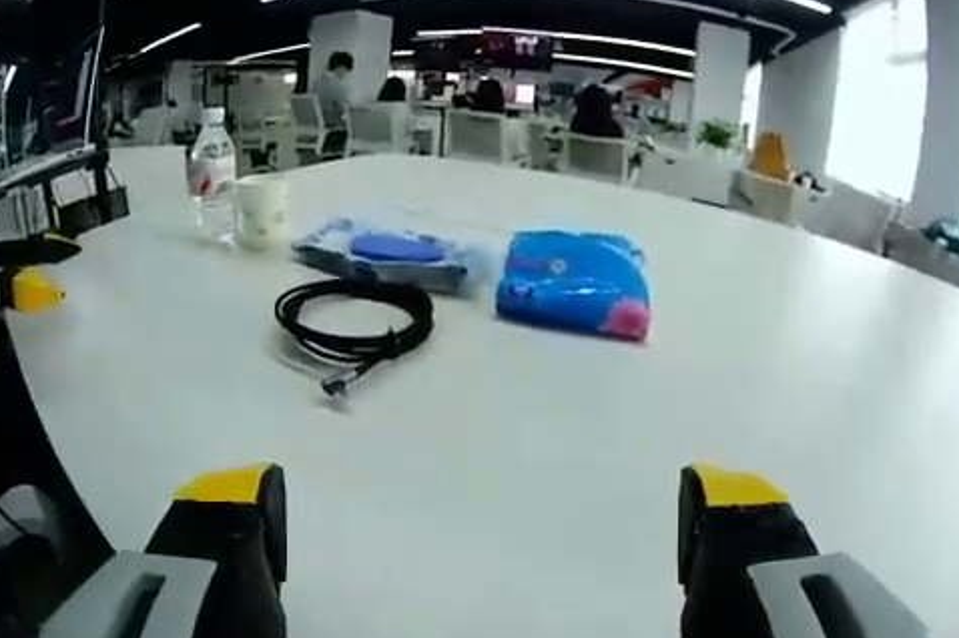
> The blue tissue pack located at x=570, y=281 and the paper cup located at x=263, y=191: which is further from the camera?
the paper cup
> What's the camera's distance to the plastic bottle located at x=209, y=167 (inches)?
roughly 17.8in
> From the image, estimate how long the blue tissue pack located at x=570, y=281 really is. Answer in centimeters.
roughly 12.8cm
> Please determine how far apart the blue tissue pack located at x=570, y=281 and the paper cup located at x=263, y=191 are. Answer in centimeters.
roughly 36.5cm
